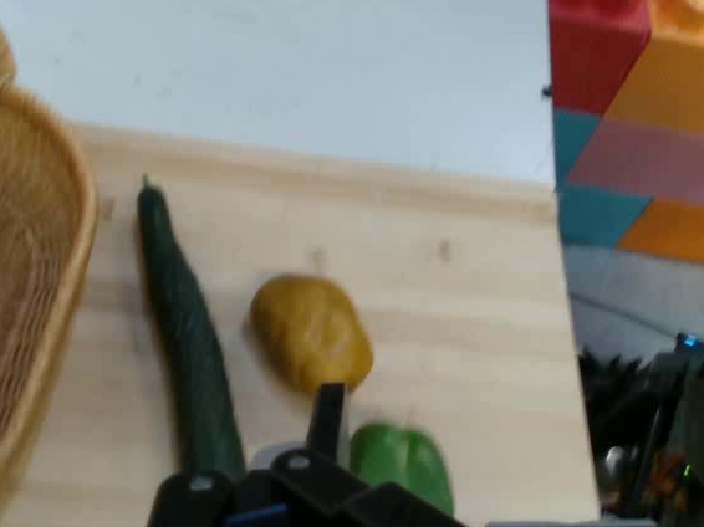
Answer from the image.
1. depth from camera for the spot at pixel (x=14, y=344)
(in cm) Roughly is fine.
47 cm
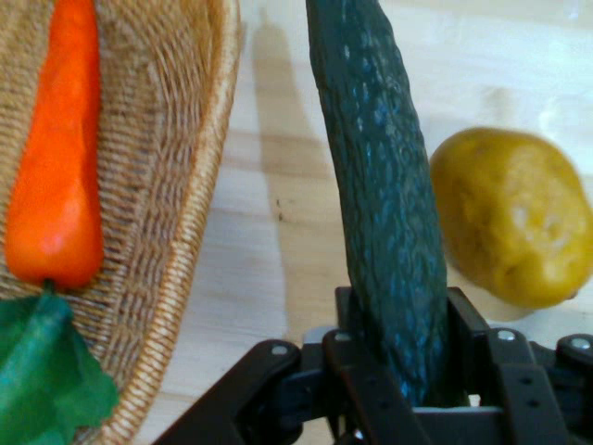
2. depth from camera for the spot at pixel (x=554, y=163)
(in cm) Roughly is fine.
25 cm
